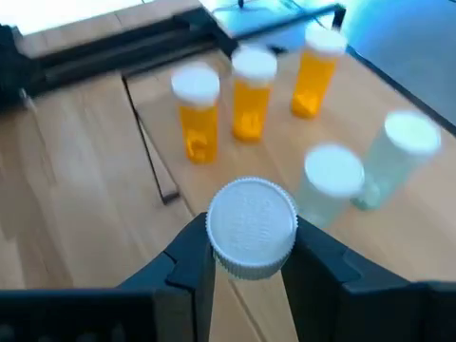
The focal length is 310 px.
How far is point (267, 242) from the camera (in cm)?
8.3
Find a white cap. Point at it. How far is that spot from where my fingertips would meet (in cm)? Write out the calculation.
Where the fingertips would meet: at (248, 224), depth ≈ 10.9 cm
White cap: at (252, 215), depth ≈ 8.5 cm
Forward = object depth - fingertip depth = 8.5 - 10.9 = -2.4 cm
Right of the fingertips ≈ -0.1 cm
Down from the fingertips ≈ -0.6 cm
Straight-line distance = sqrt(forward^2 + right^2 + down^2) = sqrt((-2.4)^2 + (-0.1)^2 + (-0.6)^2) = 2.5 cm
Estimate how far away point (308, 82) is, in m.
0.21
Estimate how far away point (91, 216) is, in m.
0.35
